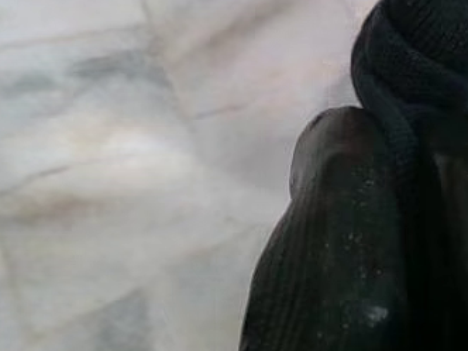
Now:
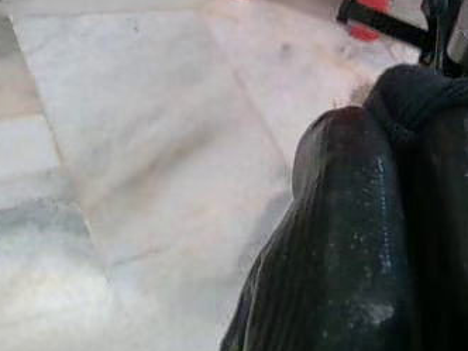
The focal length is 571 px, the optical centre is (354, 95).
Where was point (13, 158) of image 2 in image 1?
[103, 12]
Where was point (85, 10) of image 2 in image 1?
out of view
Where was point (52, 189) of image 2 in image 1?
[139, 43]
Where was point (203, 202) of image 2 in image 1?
[280, 66]
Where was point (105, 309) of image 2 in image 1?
[188, 155]
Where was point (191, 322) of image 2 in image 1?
[265, 174]
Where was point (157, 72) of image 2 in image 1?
out of view
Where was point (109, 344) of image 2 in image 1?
[191, 186]
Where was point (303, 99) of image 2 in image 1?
out of view
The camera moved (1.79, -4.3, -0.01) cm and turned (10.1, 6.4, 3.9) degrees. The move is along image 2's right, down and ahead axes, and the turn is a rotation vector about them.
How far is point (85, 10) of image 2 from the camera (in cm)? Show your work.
Match in image 1: out of view, so can't triangulate
Depth by eye ≈ 107.7 cm
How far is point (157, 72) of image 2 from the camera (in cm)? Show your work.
Match in image 1: out of view, so can't triangulate
Depth by eye ≈ 102.8 cm
